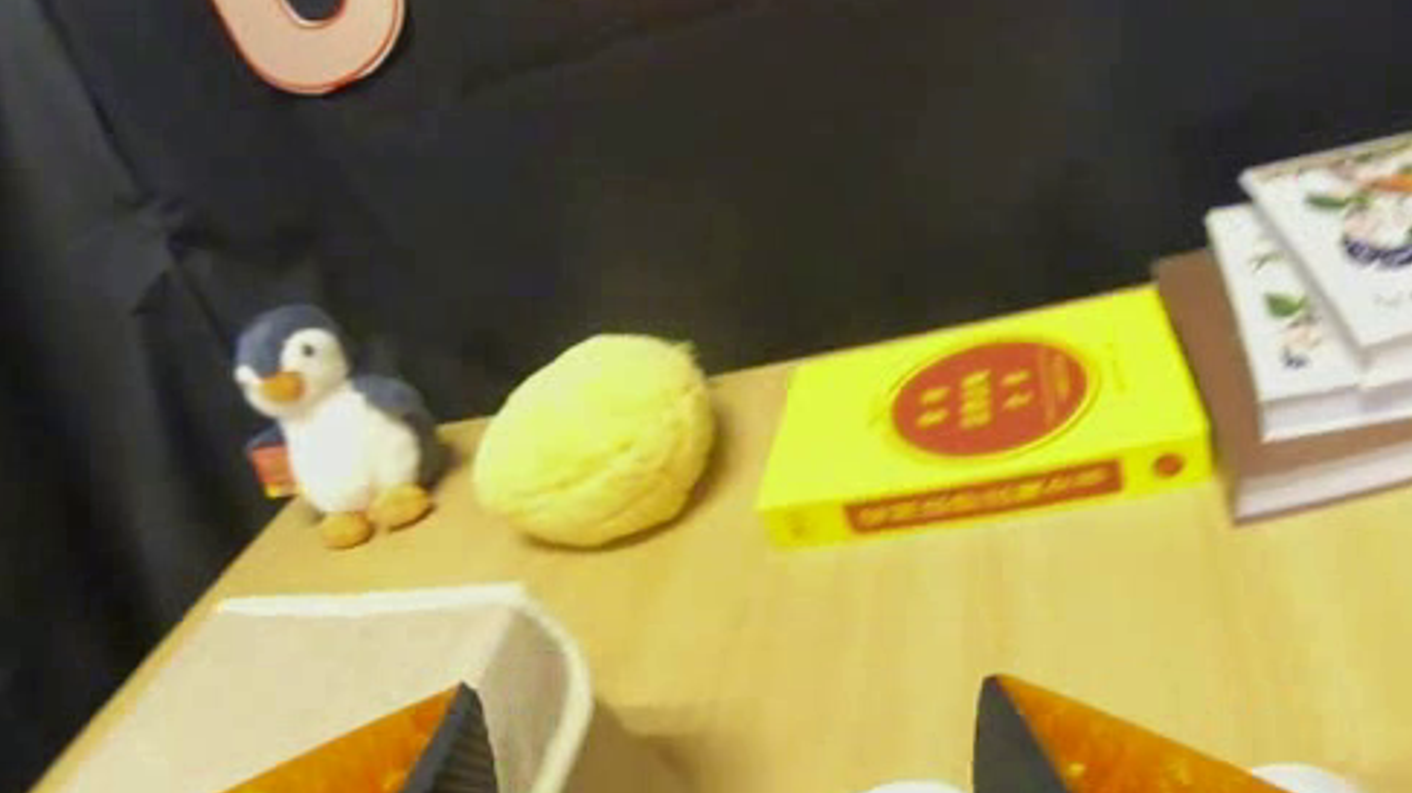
To crop the toy penguin at (353, 413) out of this picture while leaving the yellow book at (1009, 413) in, which edge, right or left, should the crop come from? Answer in JSON.
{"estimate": "left"}
With x increasing to the right across the image, is the x-coordinate of the yellow ball-shaped toy at (597, 442) greater than that of the toy penguin at (353, 413)? Answer in JSON.
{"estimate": "yes"}
Which way would a fan aimed from the yellow book at (1009, 413) at the yellow ball-shaped toy at (597, 442) push the air, right or left as seen by the camera? Answer in JSON.
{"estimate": "left"}
